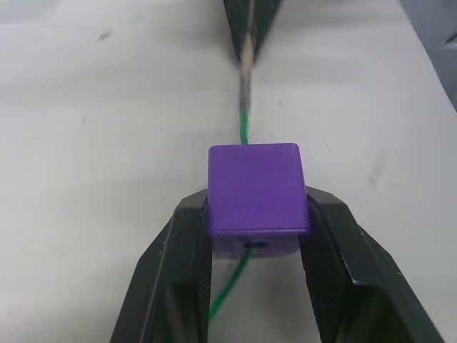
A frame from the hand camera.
Give the depth of the small purple plastic cube relative to the camera. [meters]
0.081

Before I do anything, I need to know how wide the small purple plastic cube is. [meters]
0.028

